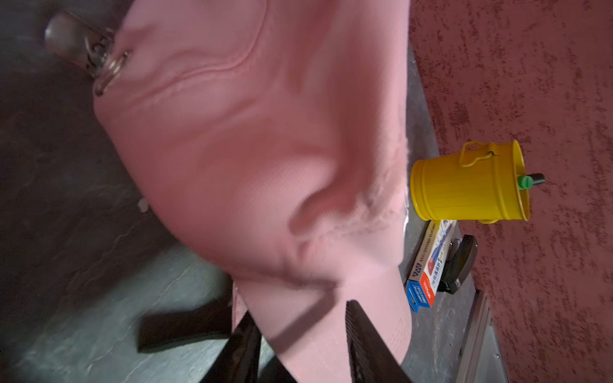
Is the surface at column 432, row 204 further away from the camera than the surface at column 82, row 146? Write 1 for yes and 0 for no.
1
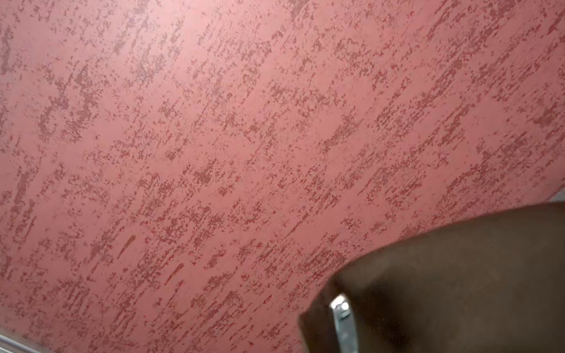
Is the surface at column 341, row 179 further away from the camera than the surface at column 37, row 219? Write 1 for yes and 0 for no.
0
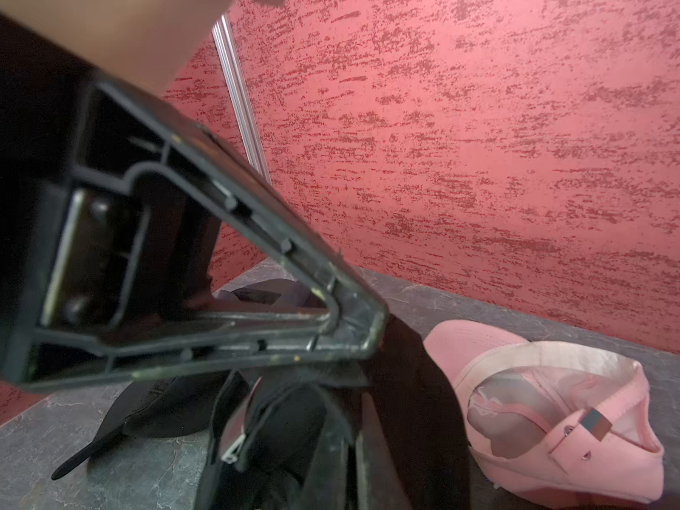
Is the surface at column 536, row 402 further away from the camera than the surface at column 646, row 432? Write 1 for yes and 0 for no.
1
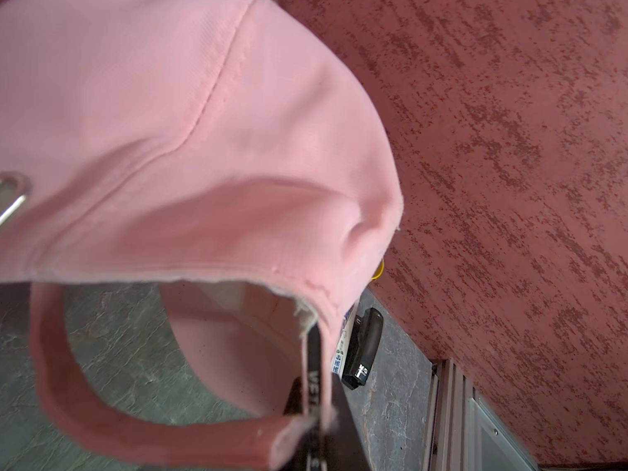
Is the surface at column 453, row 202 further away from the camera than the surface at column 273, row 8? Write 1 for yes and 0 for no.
1
